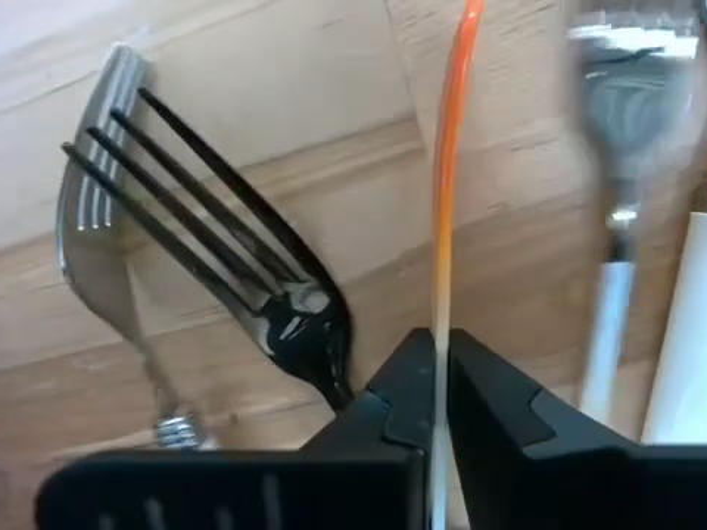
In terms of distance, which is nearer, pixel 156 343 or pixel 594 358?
pixel 594 358

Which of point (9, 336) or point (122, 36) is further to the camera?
point (9, 336)

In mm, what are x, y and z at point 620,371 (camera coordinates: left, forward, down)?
(-58, 98, 23)

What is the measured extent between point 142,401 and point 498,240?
9.6 cm

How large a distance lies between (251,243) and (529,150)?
61 millimetres

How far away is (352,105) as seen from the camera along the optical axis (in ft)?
0.325

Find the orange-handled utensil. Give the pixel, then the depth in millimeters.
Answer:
[448,175], 97 millimeters

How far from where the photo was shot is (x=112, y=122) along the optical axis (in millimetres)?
105

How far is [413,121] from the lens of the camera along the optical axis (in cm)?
9.7

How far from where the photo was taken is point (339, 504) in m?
0.036

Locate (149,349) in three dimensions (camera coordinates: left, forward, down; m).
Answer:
(0.049, 0.120, 0.021)

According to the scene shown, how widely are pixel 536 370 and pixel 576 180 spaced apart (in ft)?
0.138

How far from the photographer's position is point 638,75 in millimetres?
87

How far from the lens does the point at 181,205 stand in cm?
10.5

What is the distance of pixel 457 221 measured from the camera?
100mm

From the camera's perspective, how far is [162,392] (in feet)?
0.403

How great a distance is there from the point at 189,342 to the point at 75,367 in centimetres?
3.3
